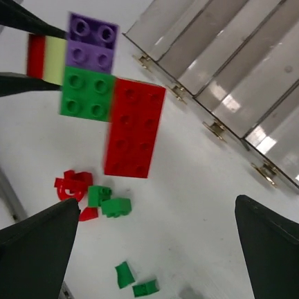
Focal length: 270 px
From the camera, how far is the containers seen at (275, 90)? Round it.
Approximately 14 inches.

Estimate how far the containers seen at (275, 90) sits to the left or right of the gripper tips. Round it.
6 inches right.

